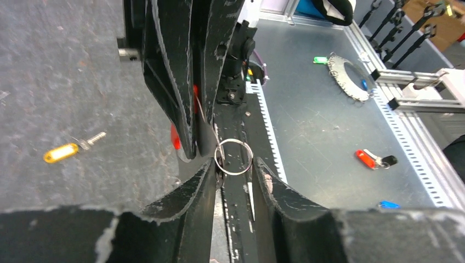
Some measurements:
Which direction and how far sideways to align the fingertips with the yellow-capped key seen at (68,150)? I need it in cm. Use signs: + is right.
-27.5
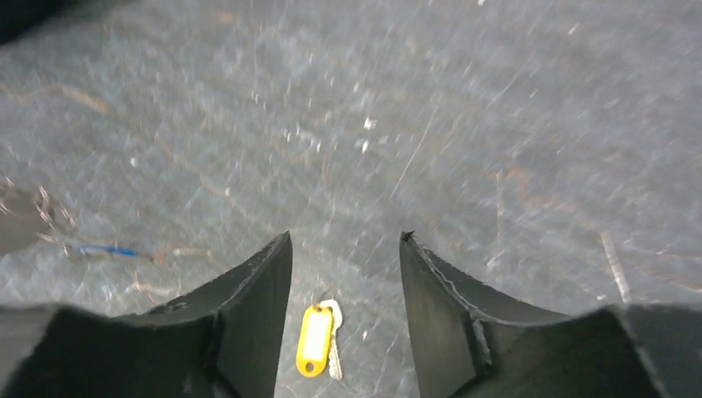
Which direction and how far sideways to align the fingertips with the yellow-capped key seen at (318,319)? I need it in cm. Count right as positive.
-2.1
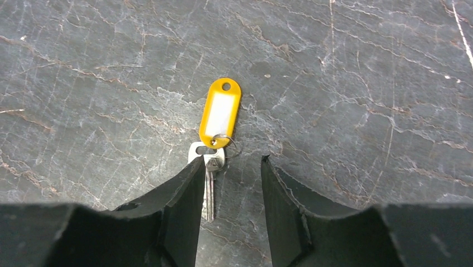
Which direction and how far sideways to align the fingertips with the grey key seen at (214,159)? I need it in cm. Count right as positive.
-1.2
